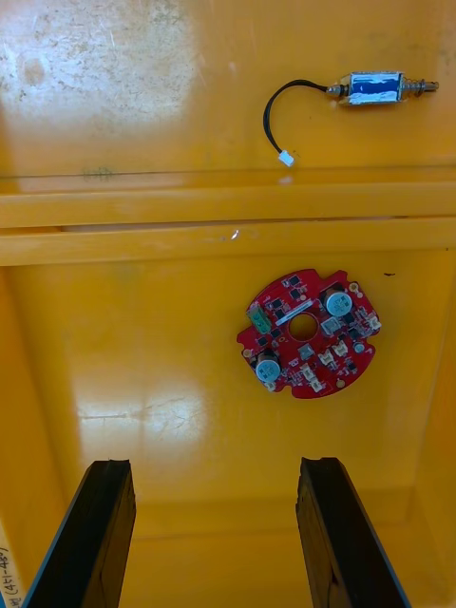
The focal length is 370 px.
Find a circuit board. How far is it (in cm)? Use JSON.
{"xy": [339, 349], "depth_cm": 25.5}
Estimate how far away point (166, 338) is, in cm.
26.2
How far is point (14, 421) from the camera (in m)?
0.25
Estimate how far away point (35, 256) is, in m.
0.17
